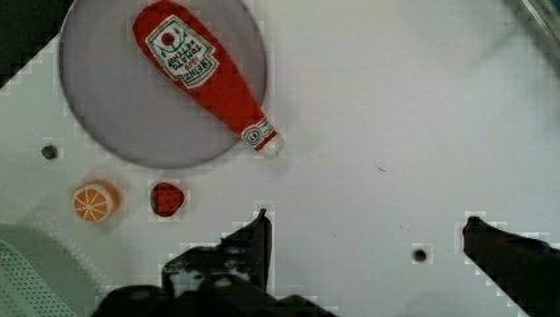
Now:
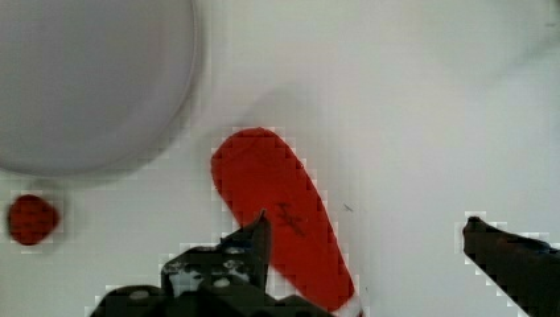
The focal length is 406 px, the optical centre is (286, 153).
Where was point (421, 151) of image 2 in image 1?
[327, 159]
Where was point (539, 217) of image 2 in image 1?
[408, 194]
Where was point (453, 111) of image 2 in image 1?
[344, 132]
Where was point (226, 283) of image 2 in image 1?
on the gripper
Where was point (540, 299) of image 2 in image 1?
on the gripper
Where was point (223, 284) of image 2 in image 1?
on the gripper
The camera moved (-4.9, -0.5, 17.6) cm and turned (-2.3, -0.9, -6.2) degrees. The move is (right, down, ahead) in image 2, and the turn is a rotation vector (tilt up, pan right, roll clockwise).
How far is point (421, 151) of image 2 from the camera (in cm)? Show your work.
Match in image 1: (327, 159)
Lens distortion: small
With the camera's turn undone = (327, 159) rotated by (2.3, 0.9, 6.2) degrees = (333, 147)
Shift in x = 333 - 421 = -88 px
Pixels from centre = 333 - 286 = 47 px
Depth = (focal length * move right - pixels from centre * move ahead) / shift = (406 * (-4.9) - 47 * 17.6) / (-88) = (-1989.4 - 827.2) / (-88) = -2816.6 / (-88) = 32.0 cm
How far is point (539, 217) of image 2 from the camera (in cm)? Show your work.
Match in image 1: (408, 194)
Lens distortion: small
With the camera's turn undone = (408, 194) rotated by (2.3, 0.9, 6.2) degrees = (410, 191)
Shift in x = 410 - 539 = -129 px
Pixels from centre = 410 - 286 = 124 px
Depth = (focal length * move right - pixels from centre * move ahead) / shift = (406 * (-4.9) - 124 * 17.6) / (-129) = (-1989.4 - 2182.4) / (-129) = -4171.8 / (-129) = 32.3 cm
